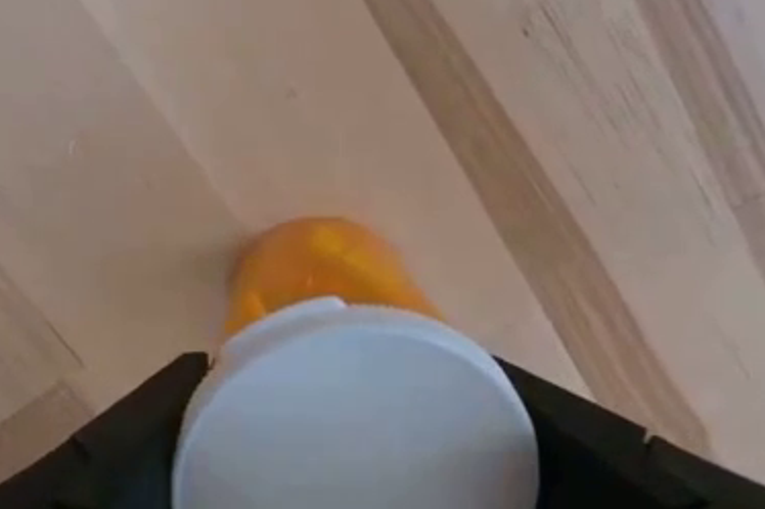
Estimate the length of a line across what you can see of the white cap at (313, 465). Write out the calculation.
Physical size ≈ 4.3 cm
Endpoints: (176, 465), (536, 465)
Size in the image = 536 - 176 = 360 px
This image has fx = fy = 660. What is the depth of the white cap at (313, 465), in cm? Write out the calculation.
Distance = focal length · physical size / size in the image = 660 · 4.3 / 360 = 7.9 cm
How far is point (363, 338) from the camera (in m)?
0.074
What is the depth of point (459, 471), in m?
0.078
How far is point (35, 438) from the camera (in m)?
0.150
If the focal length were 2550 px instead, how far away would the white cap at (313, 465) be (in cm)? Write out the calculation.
Distance = focal length · physical size / size in the image = 2550 · 4.3 / 360 = 30.5 cm
